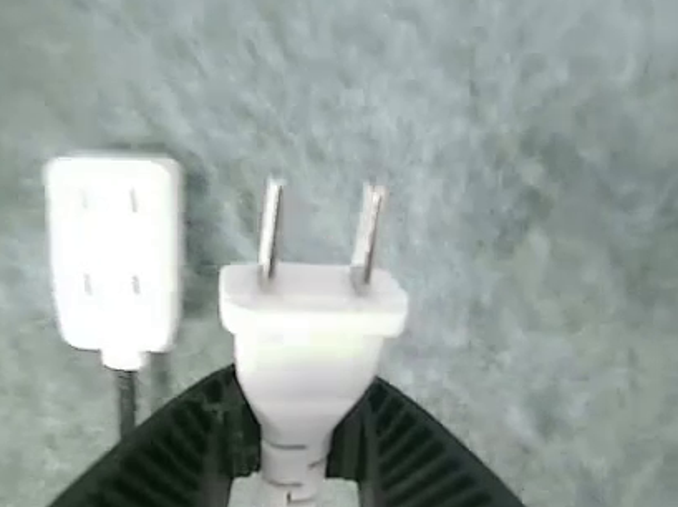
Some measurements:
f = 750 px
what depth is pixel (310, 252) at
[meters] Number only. 0.212
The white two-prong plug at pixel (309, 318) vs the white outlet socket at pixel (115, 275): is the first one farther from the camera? no
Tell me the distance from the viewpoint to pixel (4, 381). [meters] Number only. 0.223
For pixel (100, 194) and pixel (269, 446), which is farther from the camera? pixel (100, 194)
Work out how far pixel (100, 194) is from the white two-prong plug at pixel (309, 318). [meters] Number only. 0.100
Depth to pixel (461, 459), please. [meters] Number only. 0.105
